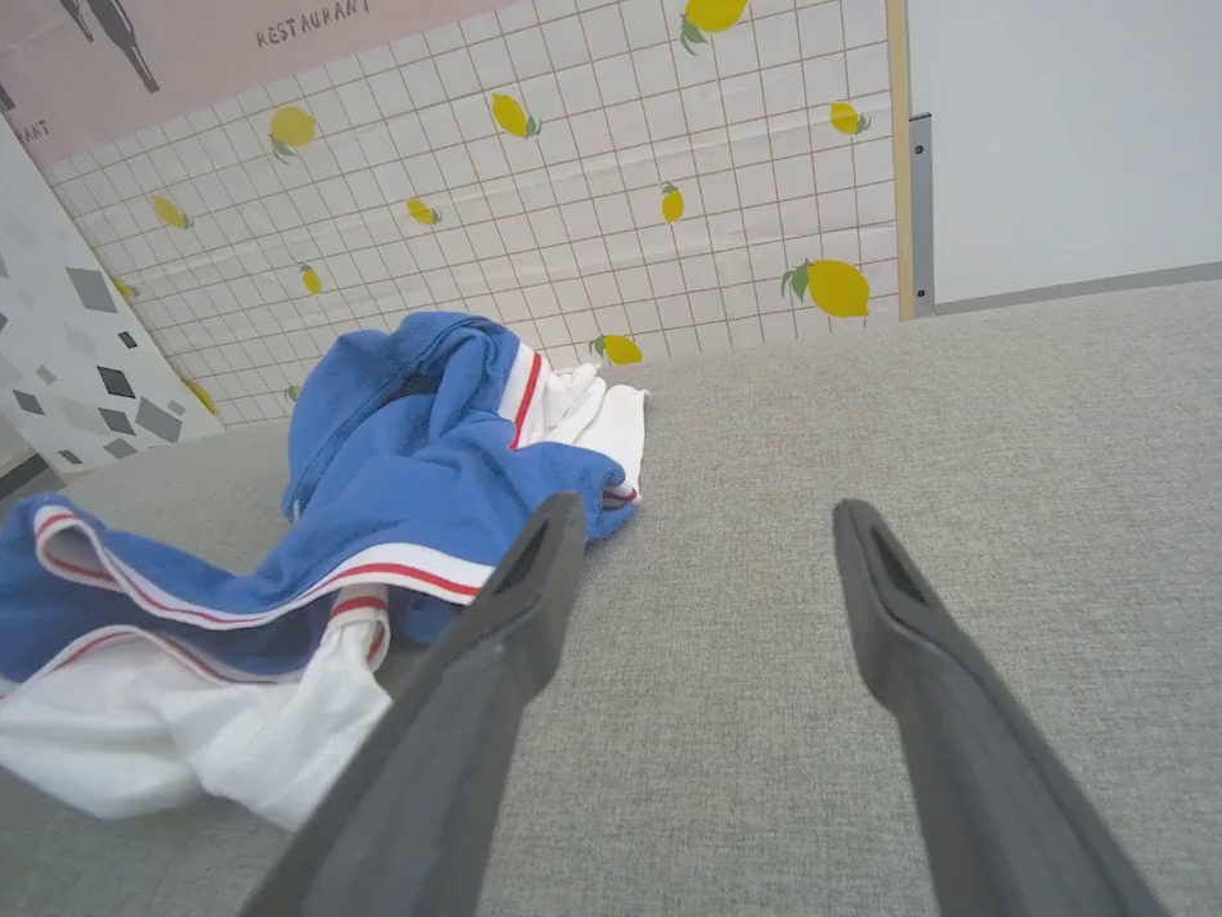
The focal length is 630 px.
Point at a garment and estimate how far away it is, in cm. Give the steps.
Position in the image: (404, 484)
Edge pixels: (33, 783), (514, 334)
Size in pixels = sqrt((514 - 33)^2 + (783 - 334)^2) = 658 px
Real size: about 24.8 cm
Depth = focal length * real size / size in pixels = 630 * 24.8 / 658 = 23.7 cm
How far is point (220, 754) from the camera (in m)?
0.186
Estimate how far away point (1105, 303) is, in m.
0.376
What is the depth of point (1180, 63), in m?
0.820
